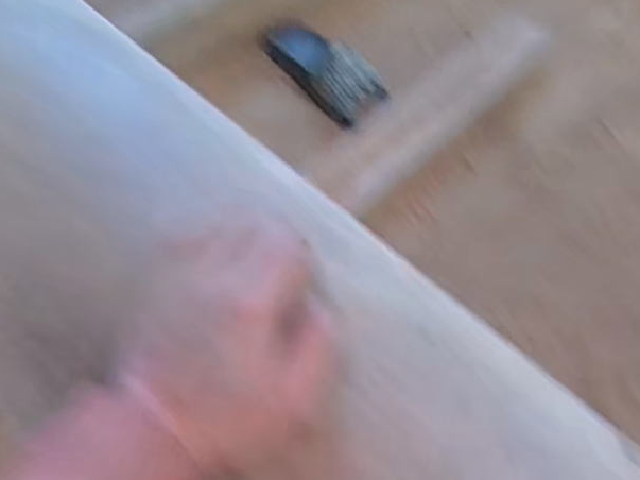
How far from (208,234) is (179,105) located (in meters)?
0.19

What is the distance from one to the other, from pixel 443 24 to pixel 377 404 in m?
0.96

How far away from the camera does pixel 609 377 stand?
792 millimetres

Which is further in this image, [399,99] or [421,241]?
[399,99]

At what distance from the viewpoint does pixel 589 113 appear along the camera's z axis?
1031mm

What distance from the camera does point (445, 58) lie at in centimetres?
108.8

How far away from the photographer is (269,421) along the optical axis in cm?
33.9

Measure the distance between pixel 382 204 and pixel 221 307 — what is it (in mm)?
601

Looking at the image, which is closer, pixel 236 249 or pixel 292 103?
pixel 236 249

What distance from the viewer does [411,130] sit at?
3.250ft

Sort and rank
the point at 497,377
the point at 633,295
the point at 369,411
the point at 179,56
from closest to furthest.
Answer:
the point at 369,411 < the point at 497,377 < the point at 633,295 < the point at 179,56

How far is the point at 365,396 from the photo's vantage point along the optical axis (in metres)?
0.35

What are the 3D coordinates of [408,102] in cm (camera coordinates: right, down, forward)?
(13.4, -20.9, 102.0)

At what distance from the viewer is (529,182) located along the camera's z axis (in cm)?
96.0

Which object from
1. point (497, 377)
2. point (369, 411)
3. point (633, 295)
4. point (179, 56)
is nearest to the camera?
point (369, 411)

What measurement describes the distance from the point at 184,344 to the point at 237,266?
49 millimetres

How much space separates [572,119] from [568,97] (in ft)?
0.15

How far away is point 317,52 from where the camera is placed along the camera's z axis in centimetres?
104.7

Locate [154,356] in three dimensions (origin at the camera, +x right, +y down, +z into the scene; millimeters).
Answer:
(-82, 58, 334)

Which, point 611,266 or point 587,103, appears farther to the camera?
point 587,103

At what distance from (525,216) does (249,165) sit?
0.56m

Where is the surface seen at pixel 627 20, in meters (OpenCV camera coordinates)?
(0.553, -0.394, 1.206)

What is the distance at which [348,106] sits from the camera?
99.5 centimetres
